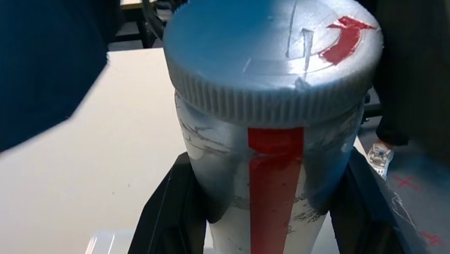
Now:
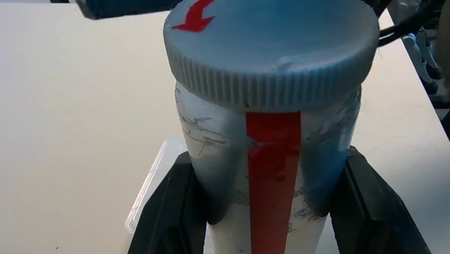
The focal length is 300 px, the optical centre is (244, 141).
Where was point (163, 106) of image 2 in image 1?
[91, 171]
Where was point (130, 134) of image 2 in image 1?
[55, 209]
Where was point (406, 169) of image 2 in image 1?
hidden
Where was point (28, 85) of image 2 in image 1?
out of view
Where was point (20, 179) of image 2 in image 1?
out of view
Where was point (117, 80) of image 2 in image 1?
[38, 146]
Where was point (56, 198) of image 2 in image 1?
out of view
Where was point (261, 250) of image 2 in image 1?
on the gripper
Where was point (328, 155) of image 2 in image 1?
on the gripper
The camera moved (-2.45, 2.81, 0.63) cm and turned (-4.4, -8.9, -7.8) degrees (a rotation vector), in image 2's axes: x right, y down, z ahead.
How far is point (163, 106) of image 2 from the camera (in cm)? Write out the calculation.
Same point in image 1: (91, 171)
Lens distortion: small
Without the rotation = (91, 171) rotated by (4.4, 8.9, 7.8) degrees = (145, 130)
Shift in y = 130 - 106 = 24 px
Pixels from centre = 130 - 141 = -11 px
Depth = (focal length * move down - pixels from centre * move ahead) / shift = (300 * 2.81 - (-11) * 0.63) / 24 = (843 - (-6.93)) / 24 = 849.93 / 24 = 35.4 cm
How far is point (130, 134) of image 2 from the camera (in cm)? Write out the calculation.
Same point in image 1: (55, 209)
Lens distortion: small
Without the rotation = (55, 209) rotated by (4.4, 8.9, 7.8) degrees = (111, 160)
Shift in y = 160 - 134 = 26 px
Pixels from centre = 160 - 141 = 19 px
Depth = (focal length * move down - pixels from centre * move ahead) / shift = (300 * 2.81 - 19 * 0.63) / 26 = (843 - 11.97) / 26 = 831.03 / 26 = 32.0 cm
